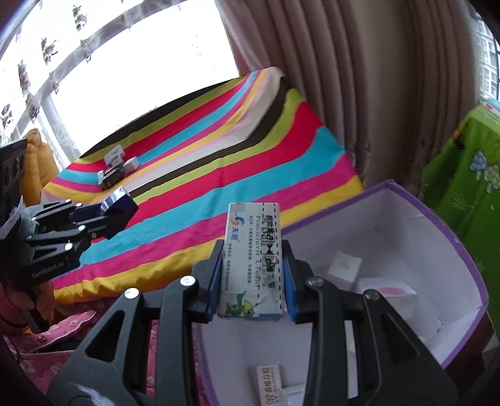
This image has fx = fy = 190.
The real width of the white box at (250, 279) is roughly 0.033 m.
